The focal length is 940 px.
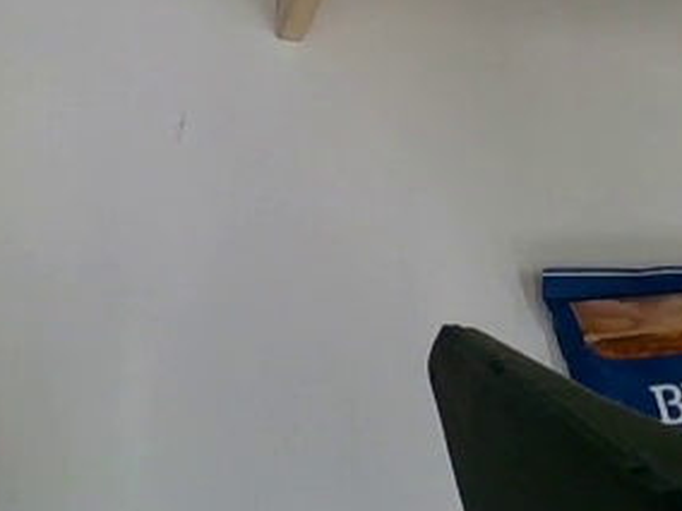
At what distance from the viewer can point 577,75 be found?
0.550 metres

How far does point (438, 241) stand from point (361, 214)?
0.040 meters

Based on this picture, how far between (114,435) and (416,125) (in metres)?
0.228

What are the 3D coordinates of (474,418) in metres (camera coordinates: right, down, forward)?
(0.019, 0.024, 0.141)

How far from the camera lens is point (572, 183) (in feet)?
1.702

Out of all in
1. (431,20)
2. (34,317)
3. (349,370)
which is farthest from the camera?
(431,20)

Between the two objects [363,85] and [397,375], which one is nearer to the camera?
[397,375]

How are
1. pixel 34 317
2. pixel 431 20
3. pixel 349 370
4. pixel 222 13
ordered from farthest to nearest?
pixel 431 20 → pixel 222 13 → pixel 349 370 → pixel 34 317

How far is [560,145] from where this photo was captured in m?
0.527

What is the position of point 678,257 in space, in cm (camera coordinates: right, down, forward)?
(17.1, 0.1, 51.9)

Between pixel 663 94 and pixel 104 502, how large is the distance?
383 mm

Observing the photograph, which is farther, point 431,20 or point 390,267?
point 431,20

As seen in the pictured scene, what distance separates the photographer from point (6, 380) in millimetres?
390

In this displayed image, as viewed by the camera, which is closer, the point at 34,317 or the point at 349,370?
the point at 34,317

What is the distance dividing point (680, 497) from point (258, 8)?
17.81 inches

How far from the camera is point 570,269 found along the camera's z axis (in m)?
0.477

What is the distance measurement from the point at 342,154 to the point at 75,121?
136 millimetres

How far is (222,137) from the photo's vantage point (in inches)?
18.44

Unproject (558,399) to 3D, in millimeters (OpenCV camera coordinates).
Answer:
(25, 17, 118)

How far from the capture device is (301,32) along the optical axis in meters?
0.498

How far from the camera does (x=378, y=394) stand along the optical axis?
17.30 inches

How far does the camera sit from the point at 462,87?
52.3 centimetres

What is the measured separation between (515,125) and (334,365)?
17.6cm
